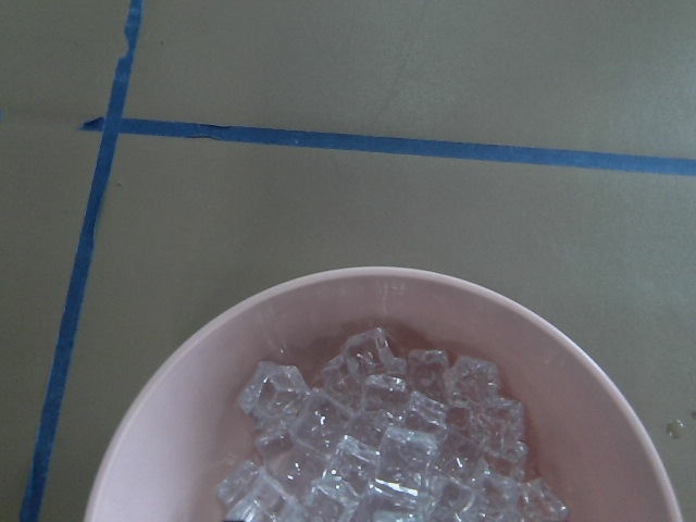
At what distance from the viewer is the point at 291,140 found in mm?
303

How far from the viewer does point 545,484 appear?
227 millimetres

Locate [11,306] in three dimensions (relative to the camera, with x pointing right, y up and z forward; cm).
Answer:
(-19.5, -2.7, 28.9)

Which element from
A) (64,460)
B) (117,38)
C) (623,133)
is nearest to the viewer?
(64,460)

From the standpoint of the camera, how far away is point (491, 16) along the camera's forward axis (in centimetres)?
31.7

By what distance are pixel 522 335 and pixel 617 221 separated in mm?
139

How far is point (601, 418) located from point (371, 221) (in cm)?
15.6

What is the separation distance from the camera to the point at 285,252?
290 millimetres

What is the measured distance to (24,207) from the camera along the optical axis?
0.986 ft

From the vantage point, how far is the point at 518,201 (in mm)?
292

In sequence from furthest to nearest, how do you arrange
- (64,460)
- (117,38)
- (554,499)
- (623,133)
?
(117,38), (623,133), (64,460), (554,499)

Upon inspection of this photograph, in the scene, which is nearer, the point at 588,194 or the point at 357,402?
the point at 357,402

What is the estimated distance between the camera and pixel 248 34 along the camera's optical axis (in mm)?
319

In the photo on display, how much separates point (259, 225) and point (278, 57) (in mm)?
109

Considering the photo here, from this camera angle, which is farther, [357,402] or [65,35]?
[65,35]

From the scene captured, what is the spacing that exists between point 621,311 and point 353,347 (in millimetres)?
154

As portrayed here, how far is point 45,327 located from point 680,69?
408 millimetres

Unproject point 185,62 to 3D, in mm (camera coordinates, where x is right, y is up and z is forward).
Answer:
(-103, 124, 316)

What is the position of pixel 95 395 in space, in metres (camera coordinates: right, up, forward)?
(-0.141, -0.075, 0.278)

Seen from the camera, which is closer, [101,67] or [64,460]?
[64,460]

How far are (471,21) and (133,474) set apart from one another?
12.11 inches

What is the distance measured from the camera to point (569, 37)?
313 mm

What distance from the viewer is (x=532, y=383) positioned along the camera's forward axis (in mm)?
215
